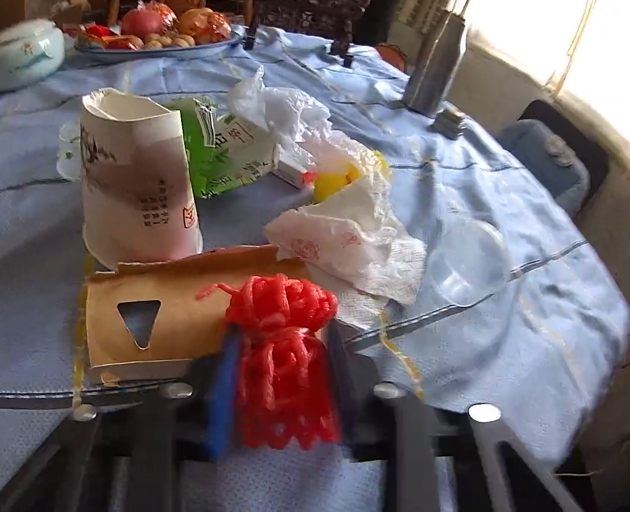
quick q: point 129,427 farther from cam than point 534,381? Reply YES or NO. NO.
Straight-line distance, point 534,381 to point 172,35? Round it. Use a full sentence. The distance of point 534,381 from point 172,35 is about 64 cm.
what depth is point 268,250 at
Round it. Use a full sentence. The picture puts point 268,250 at a depth of 17 cm.
